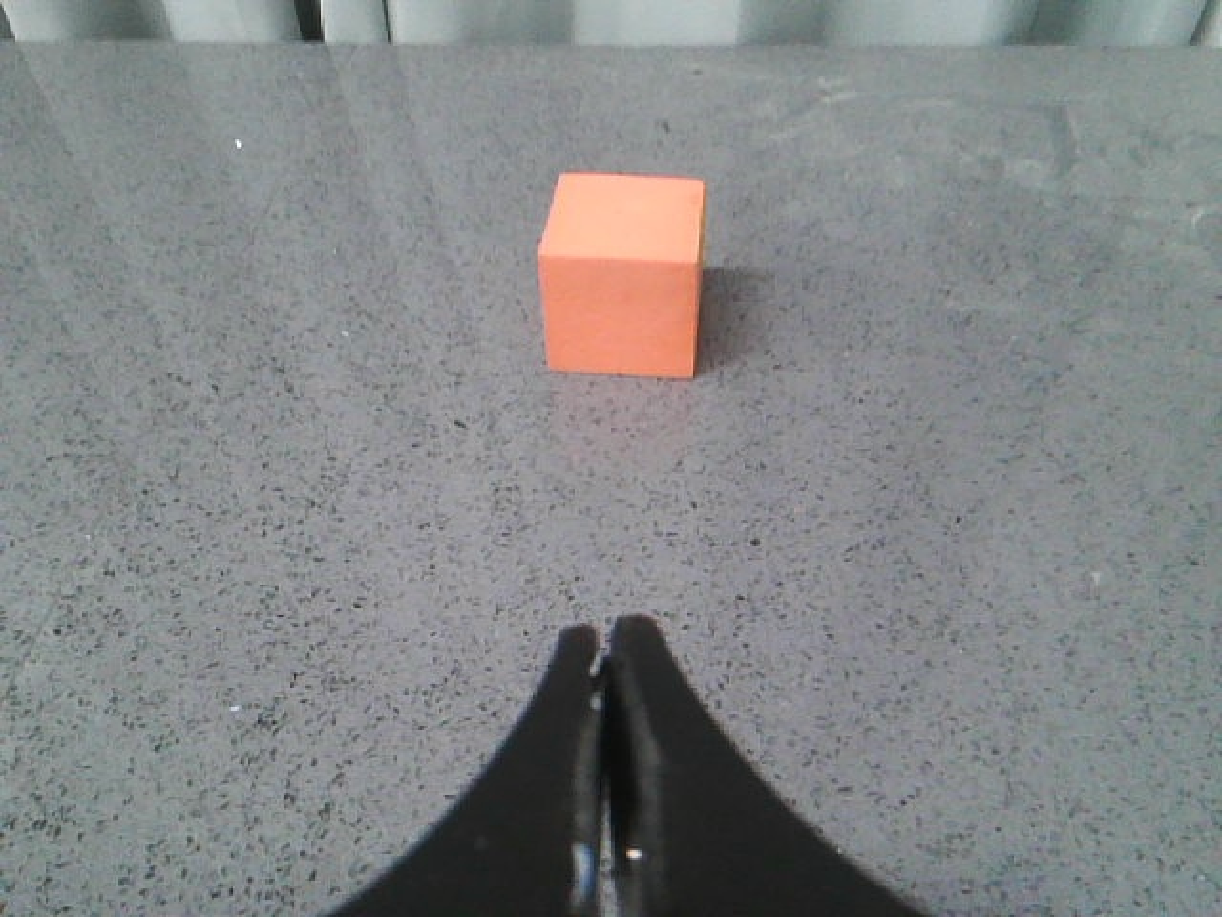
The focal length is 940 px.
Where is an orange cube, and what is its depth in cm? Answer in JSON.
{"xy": [621, 247], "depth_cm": 35.6}
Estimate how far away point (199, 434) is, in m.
0.374
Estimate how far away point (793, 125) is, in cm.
54.2
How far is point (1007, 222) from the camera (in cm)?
46.9
